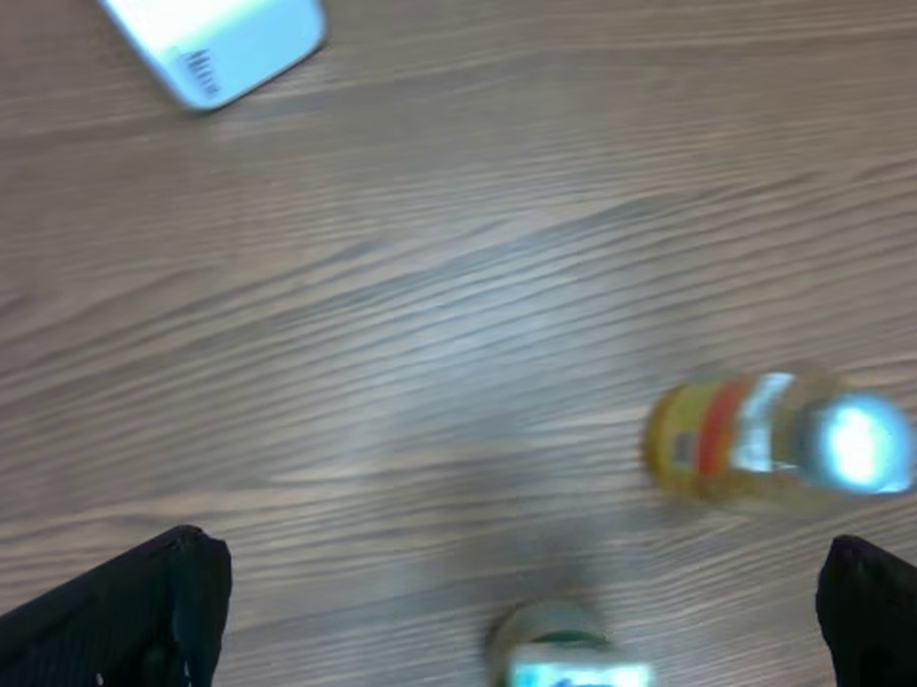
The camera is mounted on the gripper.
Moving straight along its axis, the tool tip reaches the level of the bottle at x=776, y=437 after 10.5cm.
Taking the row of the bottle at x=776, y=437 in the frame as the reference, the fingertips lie below it.
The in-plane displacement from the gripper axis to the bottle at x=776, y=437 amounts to 8.9cm right and 4.9cm down.
